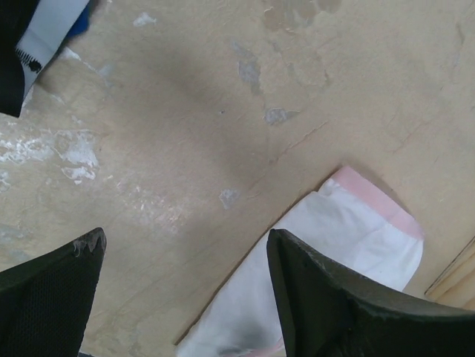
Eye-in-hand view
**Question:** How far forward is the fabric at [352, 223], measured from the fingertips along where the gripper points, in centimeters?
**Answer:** 8.5 centimeters or so.

